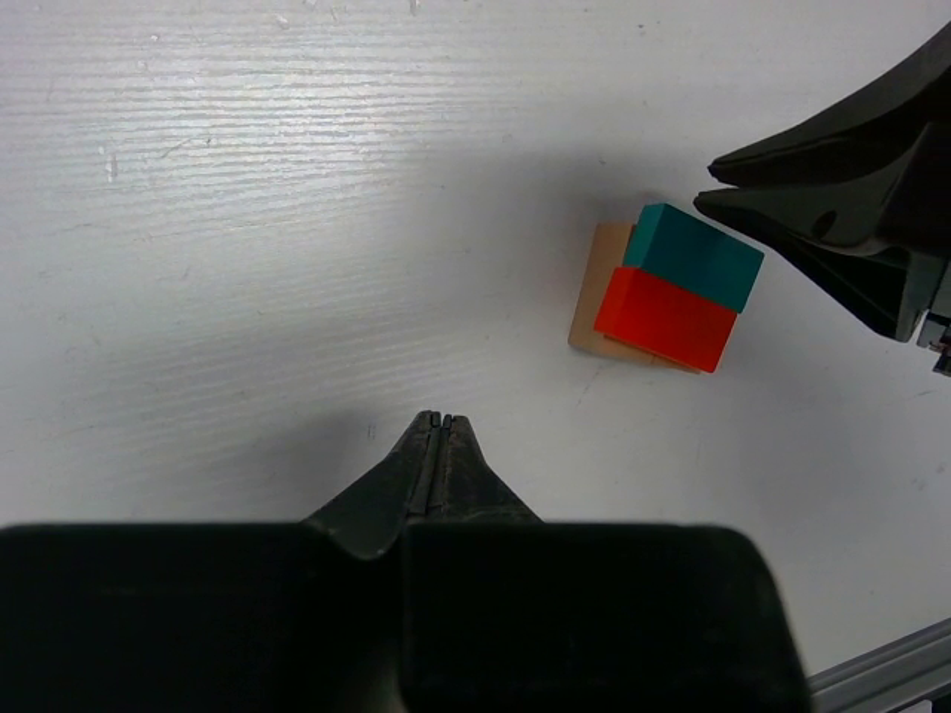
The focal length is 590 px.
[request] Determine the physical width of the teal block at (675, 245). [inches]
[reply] 0.9 inches.
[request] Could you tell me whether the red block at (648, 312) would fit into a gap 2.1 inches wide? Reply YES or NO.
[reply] YES.
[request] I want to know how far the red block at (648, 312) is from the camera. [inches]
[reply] 8.2 inches.
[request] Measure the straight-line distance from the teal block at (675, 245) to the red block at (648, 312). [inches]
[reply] 1.0 inches.
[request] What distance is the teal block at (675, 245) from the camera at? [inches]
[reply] 8.1 inches.
